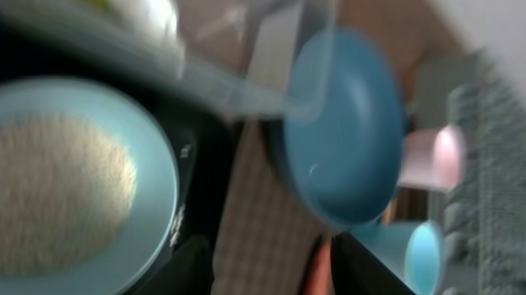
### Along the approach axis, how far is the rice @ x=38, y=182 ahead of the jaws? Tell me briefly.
Around 3.4 in to go.

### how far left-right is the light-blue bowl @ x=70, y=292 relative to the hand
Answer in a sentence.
It's 4.7 in to the left.

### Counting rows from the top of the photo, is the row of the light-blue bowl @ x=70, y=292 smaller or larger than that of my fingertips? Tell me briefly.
The row number is larger for the light-blue bowl @ x=70, y=292.

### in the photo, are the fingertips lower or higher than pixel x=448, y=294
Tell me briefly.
The fingertips are higher in the photo.

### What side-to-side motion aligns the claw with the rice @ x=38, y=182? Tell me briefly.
5.3 in to the left, roughly.

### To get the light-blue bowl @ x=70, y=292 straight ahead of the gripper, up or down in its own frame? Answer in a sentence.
Move the gripper down.

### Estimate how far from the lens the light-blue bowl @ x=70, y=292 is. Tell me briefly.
Looks like 7.8 in.

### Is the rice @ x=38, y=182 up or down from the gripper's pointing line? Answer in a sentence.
It's down.

